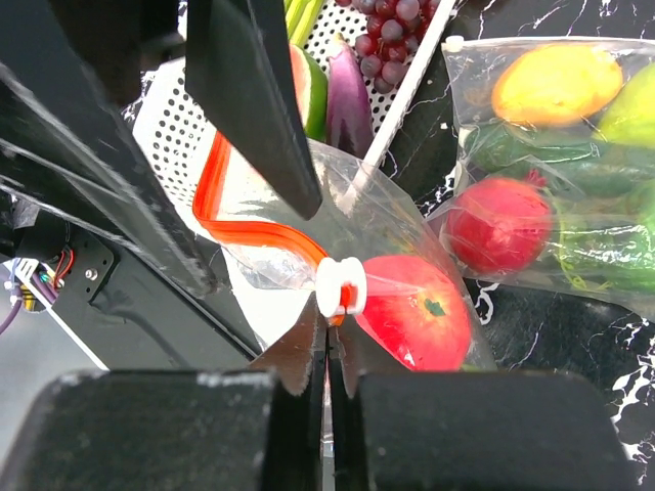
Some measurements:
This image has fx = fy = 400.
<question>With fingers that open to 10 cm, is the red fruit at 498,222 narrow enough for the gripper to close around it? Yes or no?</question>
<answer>yes</answer>
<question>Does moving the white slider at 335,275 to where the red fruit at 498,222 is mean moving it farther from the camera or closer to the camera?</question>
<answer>farther</answer>
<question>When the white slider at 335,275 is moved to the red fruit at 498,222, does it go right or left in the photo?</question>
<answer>right</answer>
